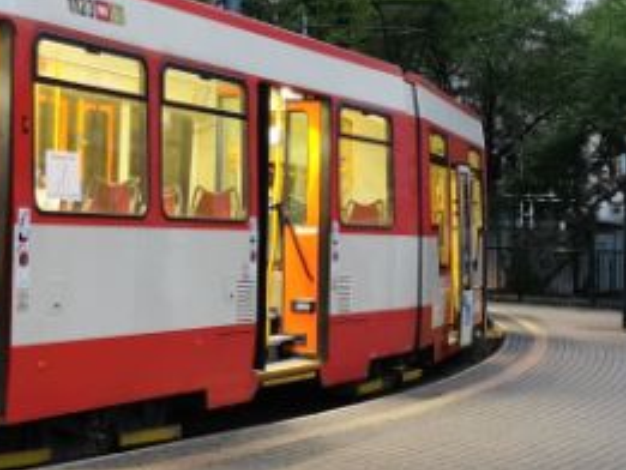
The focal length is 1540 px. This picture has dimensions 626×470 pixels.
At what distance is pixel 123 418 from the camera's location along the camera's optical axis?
10978 millimetres

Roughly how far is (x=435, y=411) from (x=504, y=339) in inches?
381

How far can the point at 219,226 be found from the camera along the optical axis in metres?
11.8

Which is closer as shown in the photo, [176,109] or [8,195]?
[8,195]

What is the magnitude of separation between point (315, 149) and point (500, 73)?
23229 millimetres

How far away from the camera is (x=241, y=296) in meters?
12.1

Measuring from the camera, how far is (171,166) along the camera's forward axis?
436 inches

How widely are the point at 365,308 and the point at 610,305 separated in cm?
1978

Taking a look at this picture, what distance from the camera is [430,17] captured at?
3376 centimetres

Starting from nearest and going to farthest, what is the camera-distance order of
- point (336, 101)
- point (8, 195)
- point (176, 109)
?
point (8, 195) < point (176, 109) < point (336, 101)

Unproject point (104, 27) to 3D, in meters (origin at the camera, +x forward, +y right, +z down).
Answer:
(10.17, -1.39, -1.39)

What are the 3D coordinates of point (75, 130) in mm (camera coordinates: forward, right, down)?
(9876, -1541, -678)

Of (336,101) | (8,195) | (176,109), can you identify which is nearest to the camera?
(8,195)

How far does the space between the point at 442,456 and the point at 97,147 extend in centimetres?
319

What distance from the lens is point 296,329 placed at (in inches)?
544

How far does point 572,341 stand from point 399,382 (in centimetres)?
551

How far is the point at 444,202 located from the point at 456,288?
132 cm

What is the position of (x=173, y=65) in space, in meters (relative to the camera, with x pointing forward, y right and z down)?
(11.09, -1.01, -1.23)

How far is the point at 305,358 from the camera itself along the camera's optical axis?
13751 mm

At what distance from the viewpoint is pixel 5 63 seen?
9154 millimetres

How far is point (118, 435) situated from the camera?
36.1ft
